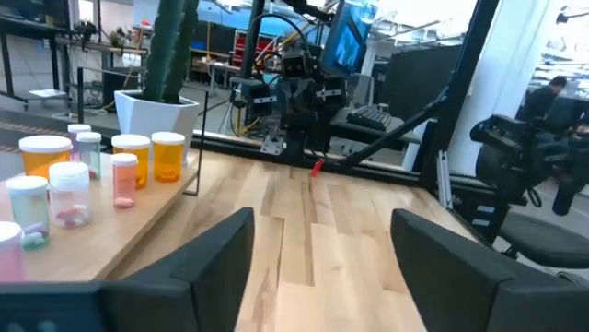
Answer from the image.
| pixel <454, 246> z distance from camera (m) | 0.074 |
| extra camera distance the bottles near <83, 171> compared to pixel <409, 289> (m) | 0.248 |
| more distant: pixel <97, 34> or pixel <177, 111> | pixel <97, 34> |
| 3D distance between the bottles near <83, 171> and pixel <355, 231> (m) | 0.447 |
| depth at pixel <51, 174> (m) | 0.323 |
